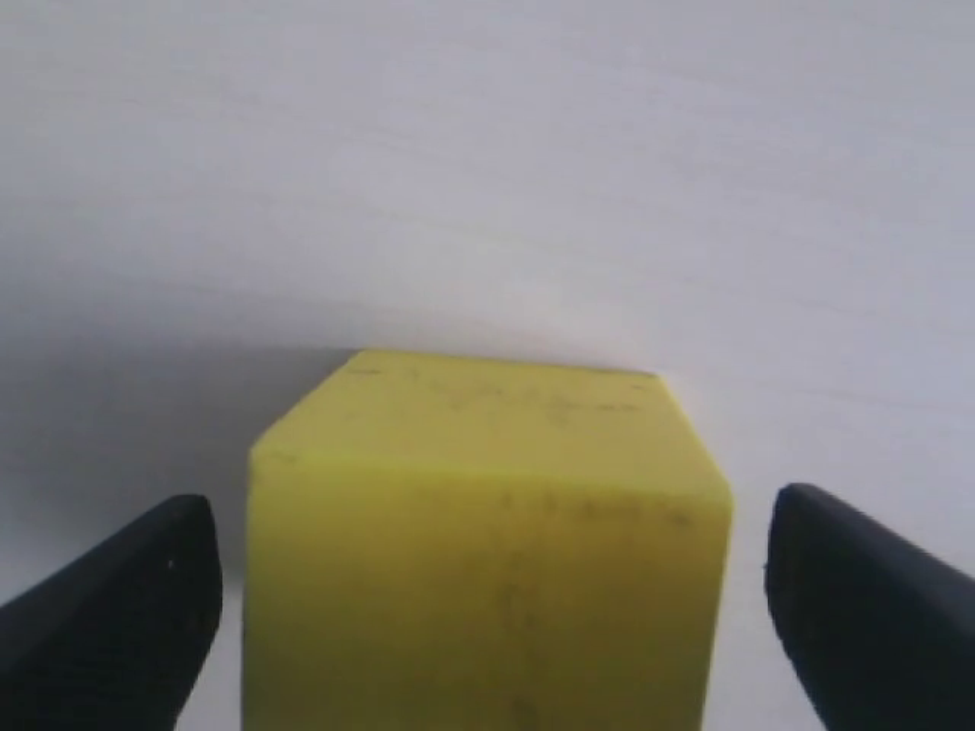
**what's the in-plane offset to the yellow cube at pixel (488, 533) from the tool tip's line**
Left: 0.1 cm, up: 1.6 cm

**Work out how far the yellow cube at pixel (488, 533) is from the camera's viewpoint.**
About 9.6 cm

